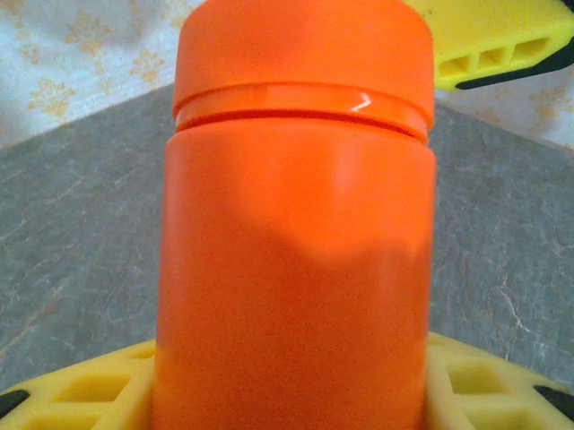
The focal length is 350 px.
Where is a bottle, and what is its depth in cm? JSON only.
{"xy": [296, 225], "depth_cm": 5.3}
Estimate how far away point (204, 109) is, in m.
0.06
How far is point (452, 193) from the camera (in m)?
0.42
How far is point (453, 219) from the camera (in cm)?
39.3
